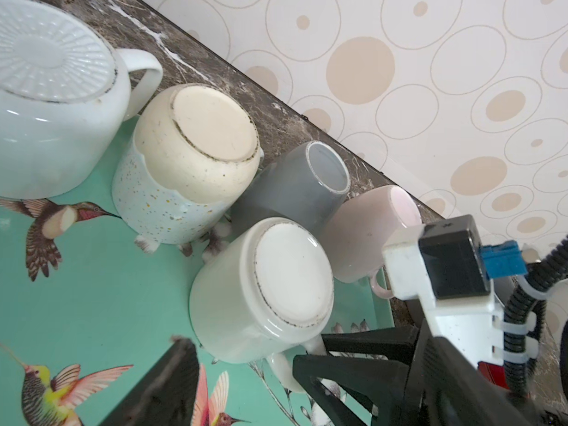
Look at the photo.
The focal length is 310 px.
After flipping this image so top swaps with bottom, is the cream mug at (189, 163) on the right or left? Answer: left
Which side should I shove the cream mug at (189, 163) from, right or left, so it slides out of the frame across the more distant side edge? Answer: left
